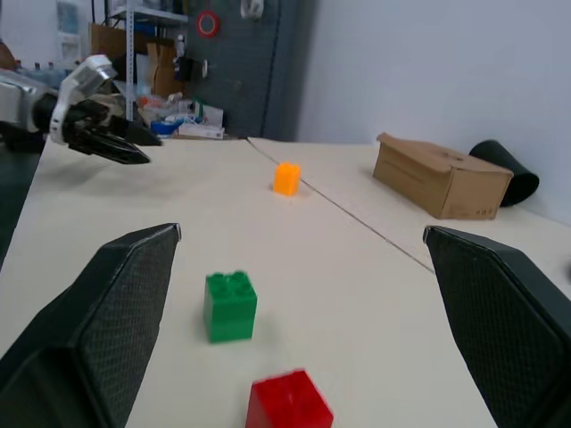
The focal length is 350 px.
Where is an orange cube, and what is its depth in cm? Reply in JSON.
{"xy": [288, 174], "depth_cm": 51.9}
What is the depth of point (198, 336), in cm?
24.1
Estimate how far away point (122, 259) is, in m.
0.07
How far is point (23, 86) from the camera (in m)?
0.40
